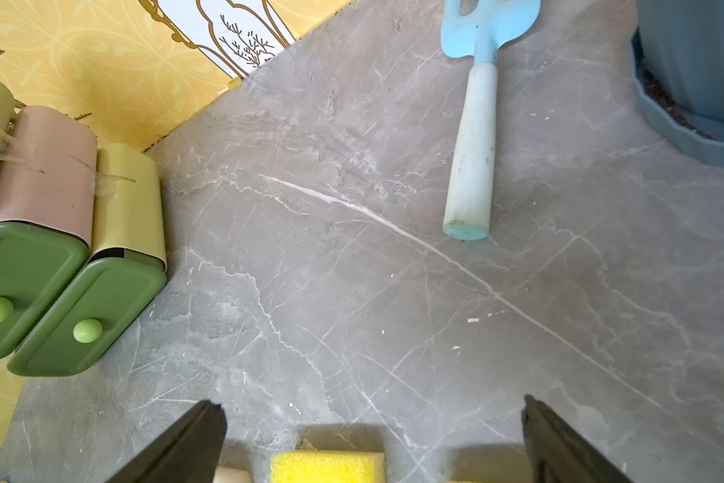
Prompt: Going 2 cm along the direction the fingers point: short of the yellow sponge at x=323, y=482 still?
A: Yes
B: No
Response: A

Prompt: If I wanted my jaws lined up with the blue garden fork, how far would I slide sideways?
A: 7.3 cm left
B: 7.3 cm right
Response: B

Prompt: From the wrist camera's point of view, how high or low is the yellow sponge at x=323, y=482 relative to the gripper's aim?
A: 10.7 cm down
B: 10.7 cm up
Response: A

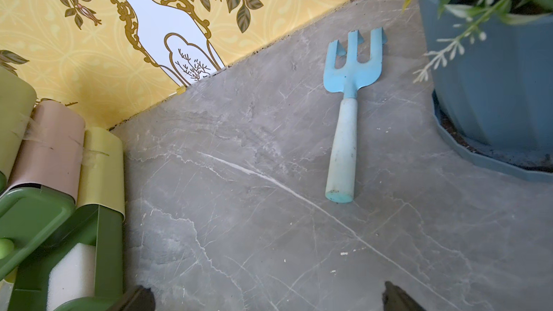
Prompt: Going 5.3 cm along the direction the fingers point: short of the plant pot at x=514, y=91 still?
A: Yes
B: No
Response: A

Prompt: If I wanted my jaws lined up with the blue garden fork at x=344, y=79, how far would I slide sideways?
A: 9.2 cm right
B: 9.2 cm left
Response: A

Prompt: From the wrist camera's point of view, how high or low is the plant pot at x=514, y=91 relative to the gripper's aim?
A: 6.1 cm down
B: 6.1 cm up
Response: B

